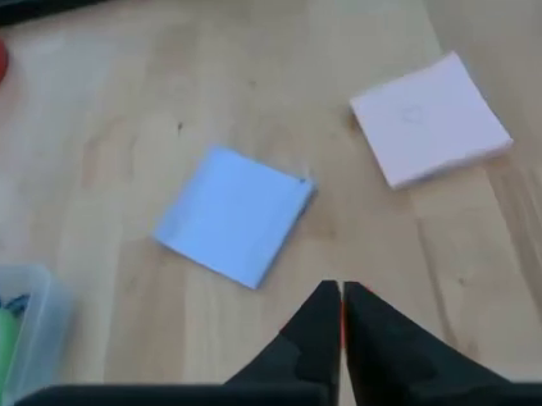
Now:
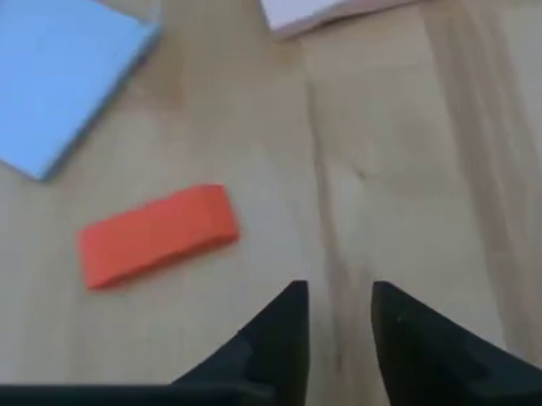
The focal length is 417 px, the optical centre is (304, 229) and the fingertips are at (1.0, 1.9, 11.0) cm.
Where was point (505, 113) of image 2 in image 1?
out of view
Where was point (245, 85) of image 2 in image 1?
[376, 223]
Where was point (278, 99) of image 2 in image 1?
[399, 232]
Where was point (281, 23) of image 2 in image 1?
[397, 181]
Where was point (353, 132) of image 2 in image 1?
[451, 253]
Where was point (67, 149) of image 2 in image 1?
[268, 268]
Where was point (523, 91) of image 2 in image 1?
out of view
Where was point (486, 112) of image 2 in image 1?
[535, 238]
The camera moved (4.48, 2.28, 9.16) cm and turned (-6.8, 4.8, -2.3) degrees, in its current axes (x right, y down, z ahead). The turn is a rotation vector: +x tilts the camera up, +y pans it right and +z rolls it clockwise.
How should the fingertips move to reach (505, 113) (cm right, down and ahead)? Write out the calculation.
In image 1: out of view, so can't triangulate
Depth by eye ≈ 13.9 cm
Right of the camera = (x - centre x) × depth / focal length = (505 - 304) × 13.9 / 417 = 6.7 cm
Down from the camera = (y - centre y) × depth / focal length = (113 - 229) × 13.9 / 417 = -3.9 cm
Offset = (right, down, depth) - fingertips = (6.7, -3.9, 13.9) - (1.0, 1.9, 11.0) = (5.7, -5.8, 2.9) cm
Between the fingers? no
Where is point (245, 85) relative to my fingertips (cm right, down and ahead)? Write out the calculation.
In image 1: (376, 223)
Lens distortion: small
Corrected for the turn = (376, 223) rotated by (6.8, -4.8, 2.3) degrees = (342, 176)
Disparity in x = 342 - 245 = 97 px
Pixels from centre = 342 - 304 = 38 px
Depth = (focal length × move right - pixels from centre × move ahead) / disparity = (417 × 4.48 - 38 × 9.16) / 97 = (1868.16 - 348.08) / 97 = 1520.08 / 97 = 15.7 cm
Right of the camera = (x - centre x) × depth / focal length = (245 - 304) × 15.7 / 417 = -2.2 cm
Down from the camera = (y - centre y) × depth / focal length = (85 - 229) × 15.7 / 417 = -5.4 cm
Offset = (right, down, depth) - fingertips = (-2.2, -5.4, 15.7) - (1.0, 1.9, 11.0) = (-3.2, -7.3, 4.7) cm
Between the fingers? no
